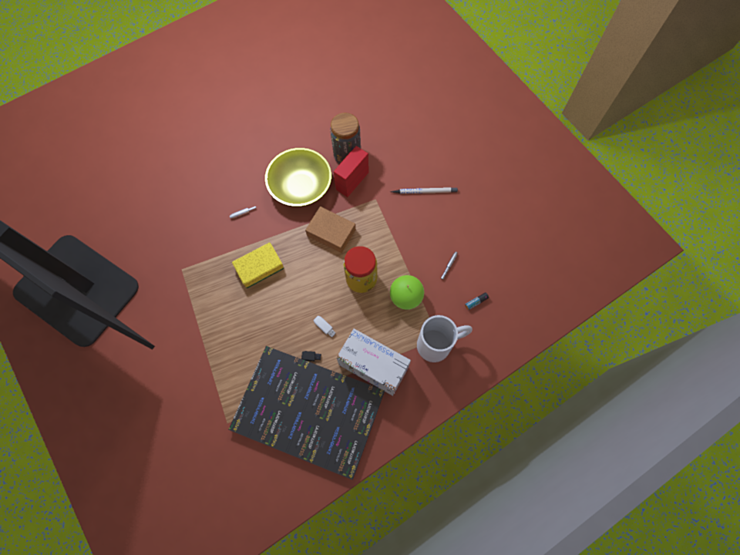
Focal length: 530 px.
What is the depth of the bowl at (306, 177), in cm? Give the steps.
Physical span ~ 14.1 cm
Opposite edges: (265, 177), (330, 177)
Span in pixels = 330 - 265 = 65 px
Depth = focal length * physical span / span in pixels = 530 * 14.1 / 65 = 115.0 cm
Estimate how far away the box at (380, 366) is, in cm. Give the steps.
Physical span ~ 12.2 cm
Opposite edges: (344, 345), (401, 378)
Span in pixels = sqrt((401 - 344)**2 + (378 - 345)**2) = 66 px
Depth = focal length * physical span / span in pixels = 530 * 12.2 / 66 = 98.0 cm
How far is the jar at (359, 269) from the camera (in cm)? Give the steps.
Physical span ~ 6.1 cm
Opposite edges: (344, 269), (376, 269)
Span in pixels = 376 - 344 = 32 px
Depth = focal length * physical span / span in pixels = 530 * 6.1 / 32 = 101.0 cm
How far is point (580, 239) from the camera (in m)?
1.12
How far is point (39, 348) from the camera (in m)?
1.05
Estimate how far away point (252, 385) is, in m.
1.01
